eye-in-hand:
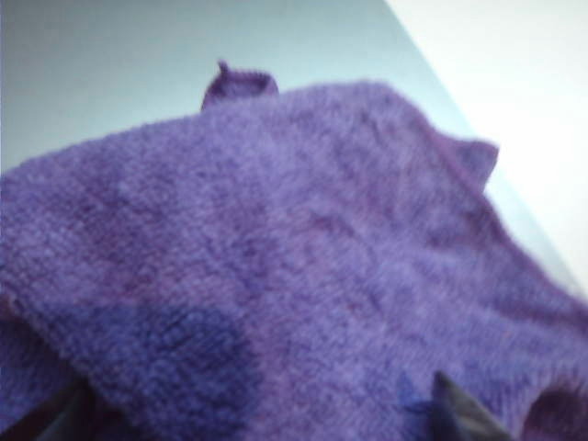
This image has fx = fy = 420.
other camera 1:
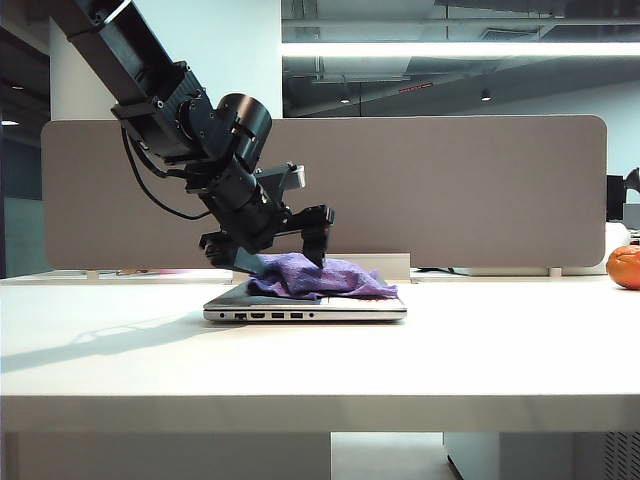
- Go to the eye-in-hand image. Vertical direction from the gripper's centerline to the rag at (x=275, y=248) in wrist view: Up.
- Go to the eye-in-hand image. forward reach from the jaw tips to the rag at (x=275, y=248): 1.2 inches.
